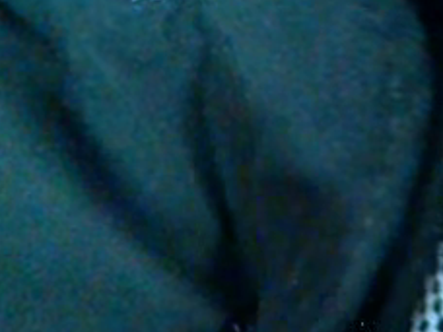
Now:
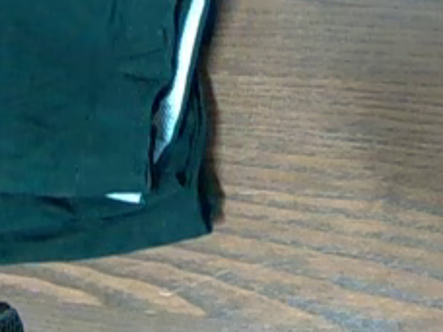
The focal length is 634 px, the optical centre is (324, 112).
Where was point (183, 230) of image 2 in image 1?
out of view
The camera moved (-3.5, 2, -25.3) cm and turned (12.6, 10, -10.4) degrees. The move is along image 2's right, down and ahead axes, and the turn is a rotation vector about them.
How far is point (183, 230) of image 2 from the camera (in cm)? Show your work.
In image 1: out of view, so can't triangulate
Estimated depth ≈ 34.8 cm
